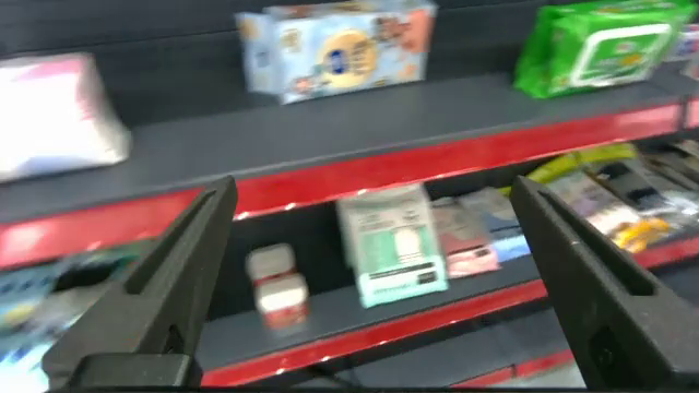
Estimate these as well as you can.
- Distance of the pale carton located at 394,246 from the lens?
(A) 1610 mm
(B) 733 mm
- (B) 733 mm
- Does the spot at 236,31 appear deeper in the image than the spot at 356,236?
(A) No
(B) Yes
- (A) No
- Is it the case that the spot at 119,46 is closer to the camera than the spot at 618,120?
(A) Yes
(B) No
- (B) No
